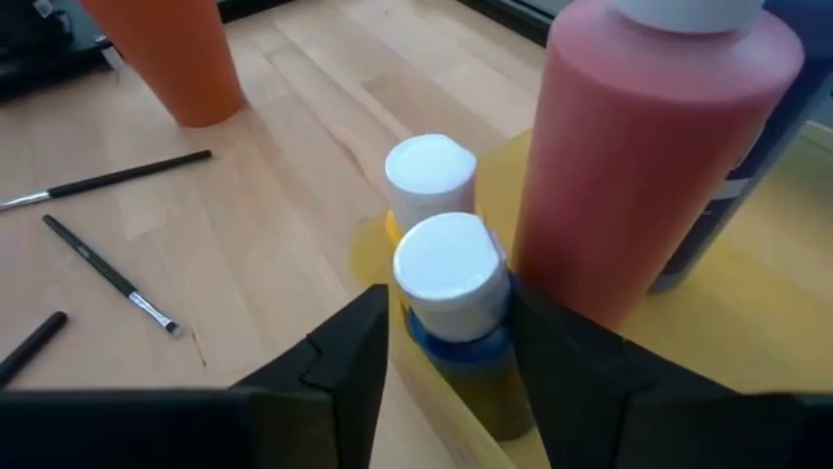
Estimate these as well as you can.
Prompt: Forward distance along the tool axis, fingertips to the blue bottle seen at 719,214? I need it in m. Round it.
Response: 0.05m

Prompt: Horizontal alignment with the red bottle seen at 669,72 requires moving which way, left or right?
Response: right

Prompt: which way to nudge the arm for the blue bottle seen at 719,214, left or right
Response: right

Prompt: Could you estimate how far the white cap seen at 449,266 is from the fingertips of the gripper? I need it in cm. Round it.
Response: 2cm

